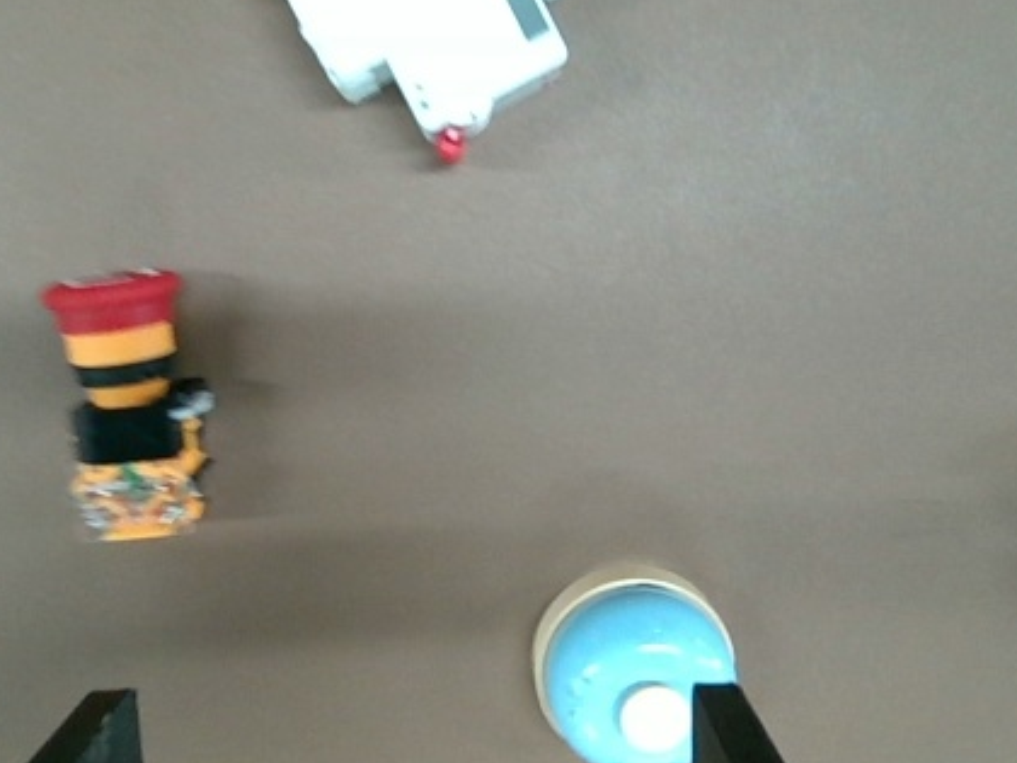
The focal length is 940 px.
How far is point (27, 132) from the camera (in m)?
0.284
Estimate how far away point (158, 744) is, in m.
0.310
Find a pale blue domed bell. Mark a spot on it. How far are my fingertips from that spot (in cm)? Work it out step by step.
Where the fingertips would meet: at (415, 703), depth ≈ 16.4 cm
Pale blue domed bell: at (630, 674), depth ≈ 27.5 cm
Ahead = object depth − fingertip depth = 27.5 − 16.4 = 11.1 cm
Right of the fingertips ≈ 5.6 cm
Down from the fingertips ≈ 3.2 cm
Straight-line distance = √(ahead² + right² + down²) = √(11.1² + 5.6² + 3.2²) = 12.8 cm
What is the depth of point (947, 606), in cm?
31.1
